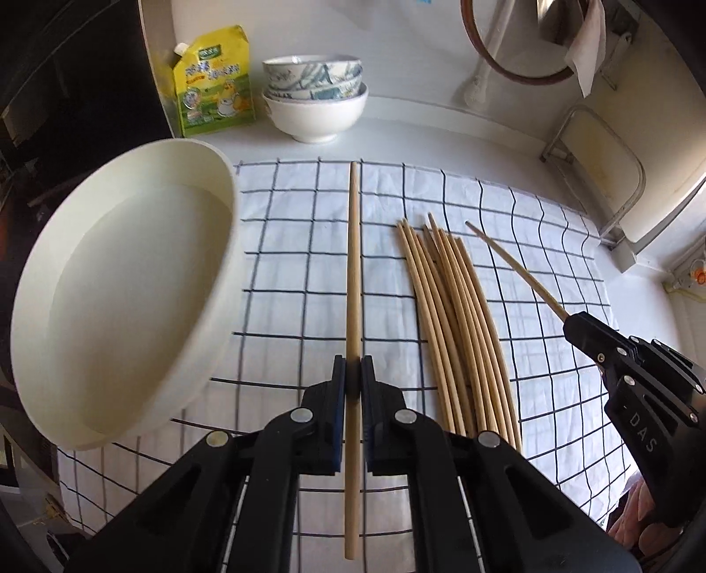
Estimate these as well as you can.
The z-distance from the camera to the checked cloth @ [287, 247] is 242 mm.
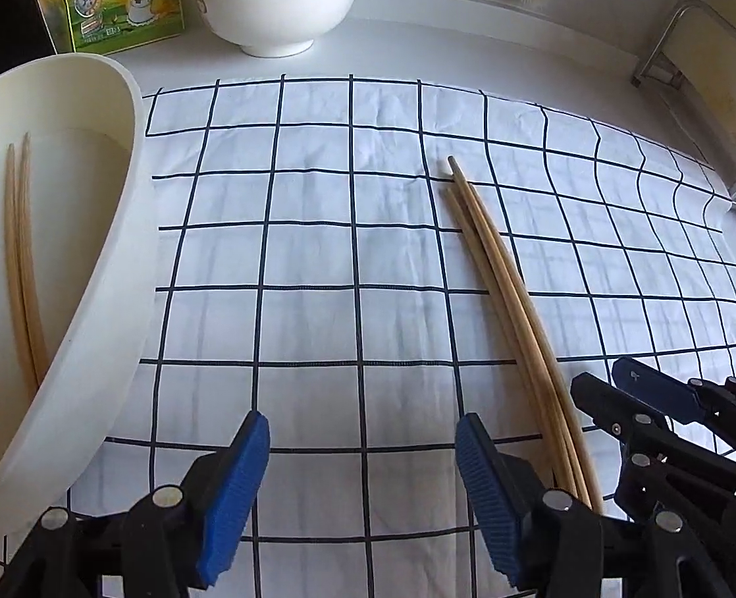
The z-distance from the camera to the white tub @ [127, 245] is 116 mm.
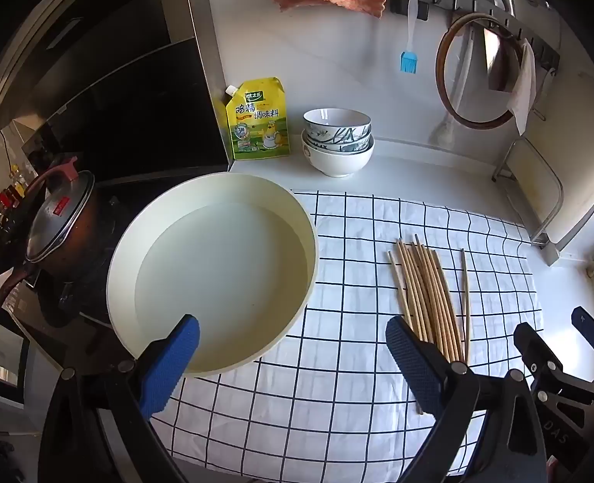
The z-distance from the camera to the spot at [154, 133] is 405 mm.
